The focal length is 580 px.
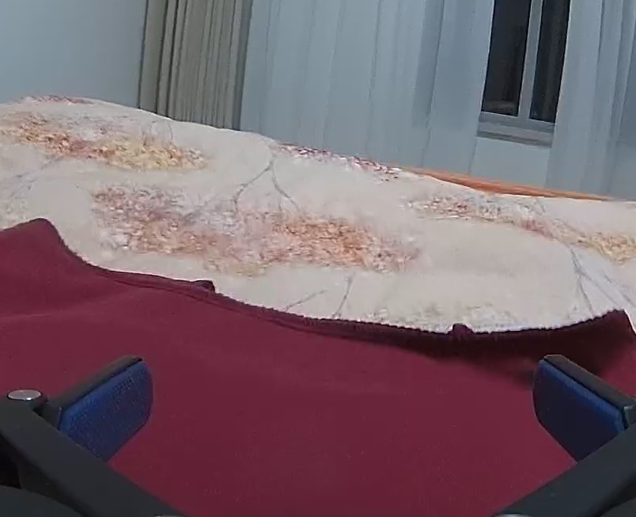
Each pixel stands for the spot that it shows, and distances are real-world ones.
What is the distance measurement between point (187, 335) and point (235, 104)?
2618 millimetres

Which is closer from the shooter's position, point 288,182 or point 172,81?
point 288,182

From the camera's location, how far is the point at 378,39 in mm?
2613

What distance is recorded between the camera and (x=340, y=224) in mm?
588

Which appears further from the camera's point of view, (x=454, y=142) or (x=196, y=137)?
(x=454, y=142)

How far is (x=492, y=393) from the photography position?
29.8 centimetres

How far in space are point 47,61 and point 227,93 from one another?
3.097 ft

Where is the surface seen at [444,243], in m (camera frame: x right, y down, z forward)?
(0.119, -0.014, 0.552)

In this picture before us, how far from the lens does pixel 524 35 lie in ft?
10.367

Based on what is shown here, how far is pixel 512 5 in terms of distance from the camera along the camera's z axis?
123.01 inches

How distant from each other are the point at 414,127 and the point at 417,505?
2.587 meters

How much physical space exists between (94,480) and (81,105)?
87.9cm

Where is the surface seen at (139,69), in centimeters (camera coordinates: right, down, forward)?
(-91.0, -94.1, 279.2)

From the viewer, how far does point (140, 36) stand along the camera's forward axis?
2715mm

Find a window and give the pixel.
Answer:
[525,5]

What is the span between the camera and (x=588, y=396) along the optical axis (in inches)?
4.15

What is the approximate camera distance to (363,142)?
9.027 feet

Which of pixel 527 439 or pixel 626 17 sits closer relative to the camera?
pixel 527 439

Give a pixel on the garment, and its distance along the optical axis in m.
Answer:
[303,385], 0.297 m
